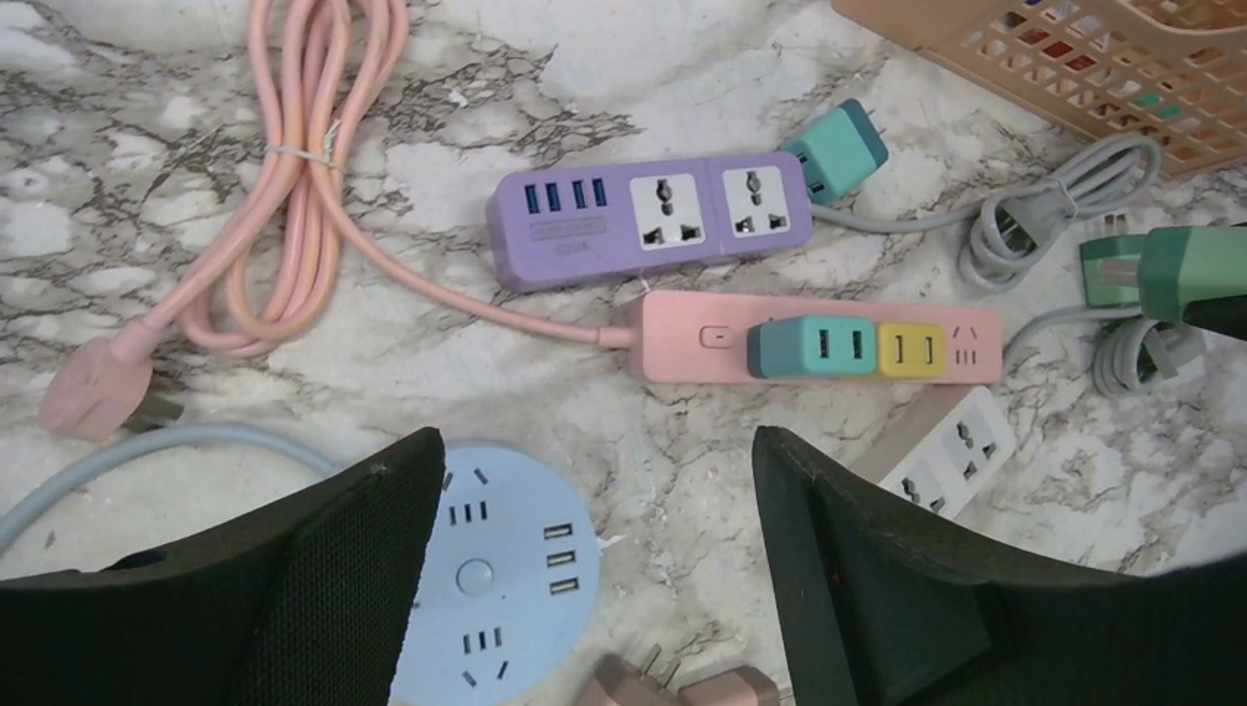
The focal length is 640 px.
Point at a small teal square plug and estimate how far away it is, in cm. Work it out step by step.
Pixel: (803, 346)
Edge pixels: (747, 346), (875, 346)
Span in pixels = 875 - 747 = 128 px
Actual span ~ 5.7 cm
Depth = focal length * actual span / span in pixels = 640 * 5.7 / 128 = 28.5 cm
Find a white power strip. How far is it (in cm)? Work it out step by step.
Pixel: (941, 449)
Edge pixels: (903, 414), (979, 487)
Span in pixels = sqrt((979 - 903)**2 + (487 - 414)**2) = 105 px
Actual span ~ 5.7 cm
Depth = focal length * actual span / span in pixels = 640 * 5.7 / 105 = 34.7 cm
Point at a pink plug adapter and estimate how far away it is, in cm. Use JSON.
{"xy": [690, 324], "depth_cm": 30.3}
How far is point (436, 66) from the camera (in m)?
0.294
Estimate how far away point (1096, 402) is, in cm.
44.2
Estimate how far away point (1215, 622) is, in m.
0.039
